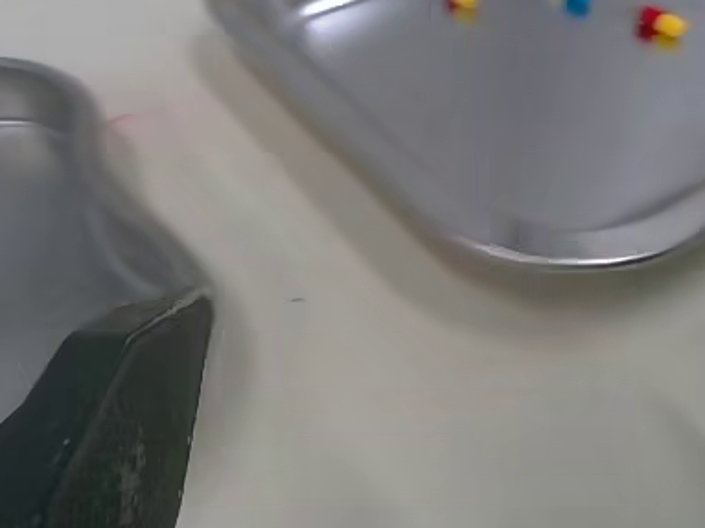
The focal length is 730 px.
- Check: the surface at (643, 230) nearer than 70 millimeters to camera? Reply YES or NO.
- NO
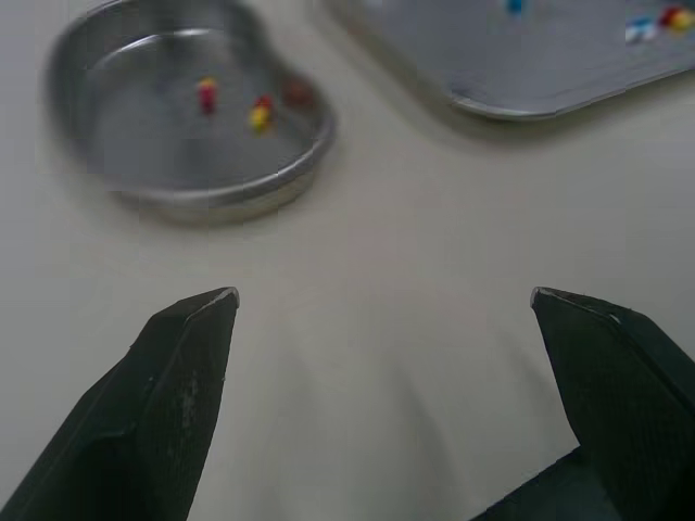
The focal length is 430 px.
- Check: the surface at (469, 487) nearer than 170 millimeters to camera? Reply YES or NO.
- YES
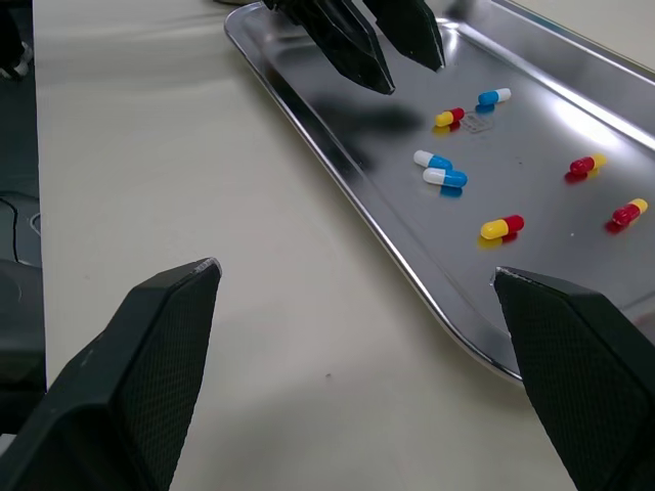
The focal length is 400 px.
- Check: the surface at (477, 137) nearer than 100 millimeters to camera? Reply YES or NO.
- NO
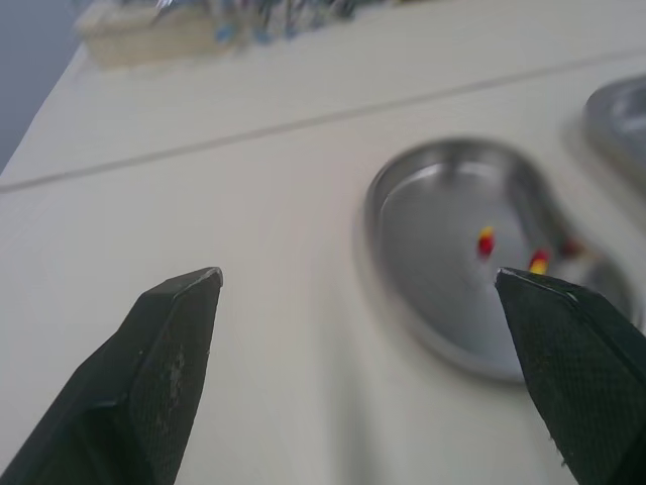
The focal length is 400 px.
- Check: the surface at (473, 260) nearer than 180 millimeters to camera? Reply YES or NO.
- NO
